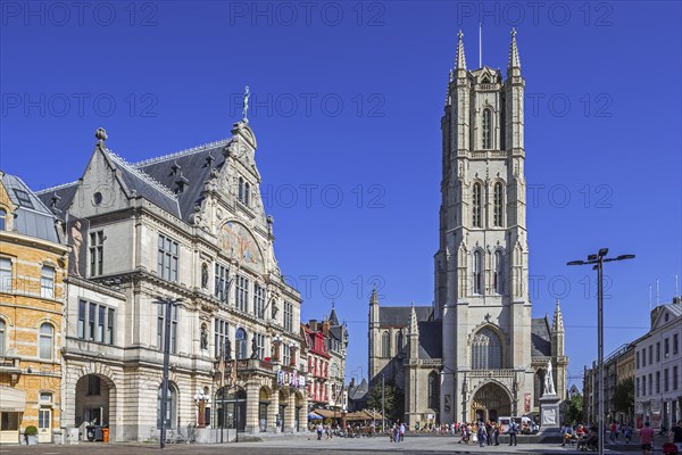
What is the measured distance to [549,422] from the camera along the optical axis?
6838 cm

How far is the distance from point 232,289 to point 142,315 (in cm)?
1351

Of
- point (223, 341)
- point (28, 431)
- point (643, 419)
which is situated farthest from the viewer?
point (643, 419)

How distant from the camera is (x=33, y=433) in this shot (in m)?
42.7

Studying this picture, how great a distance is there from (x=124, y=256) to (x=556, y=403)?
119 feet

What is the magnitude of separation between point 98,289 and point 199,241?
1092 centimetres

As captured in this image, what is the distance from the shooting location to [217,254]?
2441 inches

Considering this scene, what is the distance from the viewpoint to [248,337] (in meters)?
67.6

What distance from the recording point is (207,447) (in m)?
43.1

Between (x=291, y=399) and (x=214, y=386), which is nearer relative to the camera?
(x=214, y=386)

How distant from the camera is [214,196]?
203 feet

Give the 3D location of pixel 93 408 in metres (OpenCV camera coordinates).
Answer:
(-15.29, 11.21, 52.25)

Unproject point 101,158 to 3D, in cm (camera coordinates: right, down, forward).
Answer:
(-1578, -454, 5572)

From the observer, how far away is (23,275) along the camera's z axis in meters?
43.5

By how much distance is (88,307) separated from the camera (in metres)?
48.3

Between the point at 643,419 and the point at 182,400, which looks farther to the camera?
the point at 643,419

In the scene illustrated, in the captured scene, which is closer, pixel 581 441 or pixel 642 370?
pixel 581 441

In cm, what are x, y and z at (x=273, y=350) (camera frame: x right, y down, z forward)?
(-576, 1050, 7194)

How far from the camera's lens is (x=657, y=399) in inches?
2842

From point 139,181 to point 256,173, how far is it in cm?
1369

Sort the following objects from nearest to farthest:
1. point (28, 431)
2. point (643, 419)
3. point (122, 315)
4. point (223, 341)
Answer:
point (28, 431) < point (122, 315) < point (223, 341) < point (643, 419)

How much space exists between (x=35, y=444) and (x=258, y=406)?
2298 centimetres

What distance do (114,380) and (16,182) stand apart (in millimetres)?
12951
